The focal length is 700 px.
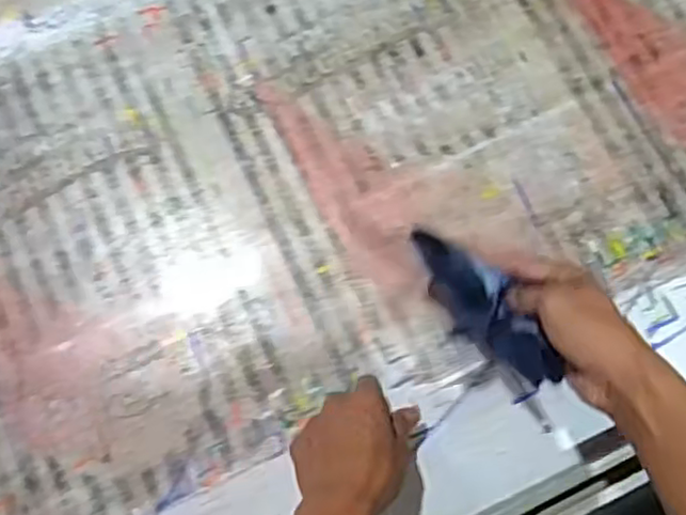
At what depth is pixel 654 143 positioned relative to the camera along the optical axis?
2.338ft

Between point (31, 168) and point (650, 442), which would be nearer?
point (650, 442)

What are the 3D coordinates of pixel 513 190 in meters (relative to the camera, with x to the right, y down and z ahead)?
(0.169, -0.066, 0.698)

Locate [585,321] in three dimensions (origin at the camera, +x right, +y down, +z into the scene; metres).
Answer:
(0.165, 0.043, 0.483)

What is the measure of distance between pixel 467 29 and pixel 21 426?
0.59m

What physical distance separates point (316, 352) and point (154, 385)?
0.502 ft

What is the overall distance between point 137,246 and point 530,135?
0.41 m

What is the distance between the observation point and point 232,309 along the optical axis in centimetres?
66.4

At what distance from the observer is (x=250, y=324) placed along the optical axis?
0.66 meters

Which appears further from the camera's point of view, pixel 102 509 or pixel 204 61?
pixel 204 61

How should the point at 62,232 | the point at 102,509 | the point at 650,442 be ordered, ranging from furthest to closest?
the point at 62,232
the point at 102,509
the point at 650,442

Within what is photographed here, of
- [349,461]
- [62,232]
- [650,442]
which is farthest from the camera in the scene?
[62,232]

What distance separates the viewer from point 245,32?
28.81 inches

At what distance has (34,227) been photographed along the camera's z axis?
0.68m

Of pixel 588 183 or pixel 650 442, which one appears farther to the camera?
pixel 588 183

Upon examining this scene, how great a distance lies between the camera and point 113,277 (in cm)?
67.0

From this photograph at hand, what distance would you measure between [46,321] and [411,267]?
1.156 ft

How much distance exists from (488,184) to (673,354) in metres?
0.24

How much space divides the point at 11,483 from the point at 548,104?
62.5 centimetres

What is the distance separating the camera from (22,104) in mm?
706

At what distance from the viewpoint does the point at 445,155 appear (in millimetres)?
710

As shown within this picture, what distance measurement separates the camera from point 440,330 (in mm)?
670

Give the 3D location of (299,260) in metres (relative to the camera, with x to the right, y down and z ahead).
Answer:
(-0.043, 0.003, 0.681)
